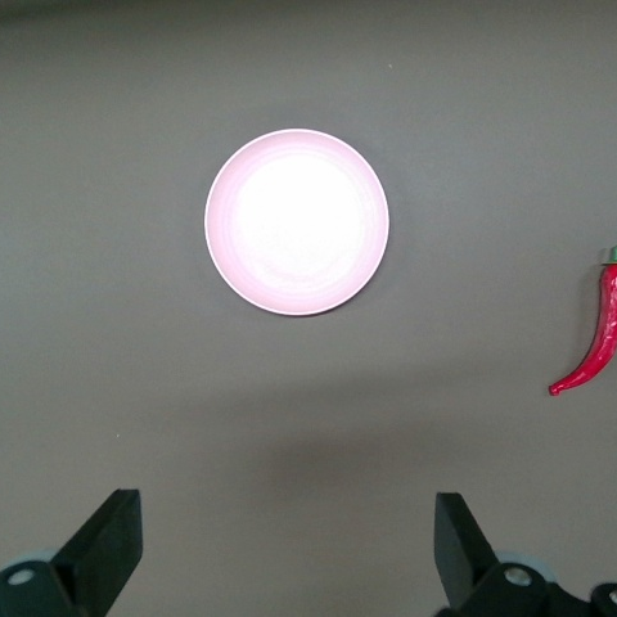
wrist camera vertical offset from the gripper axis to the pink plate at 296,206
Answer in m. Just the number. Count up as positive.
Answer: 0.147
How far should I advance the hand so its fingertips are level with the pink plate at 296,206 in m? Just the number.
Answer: 0.400
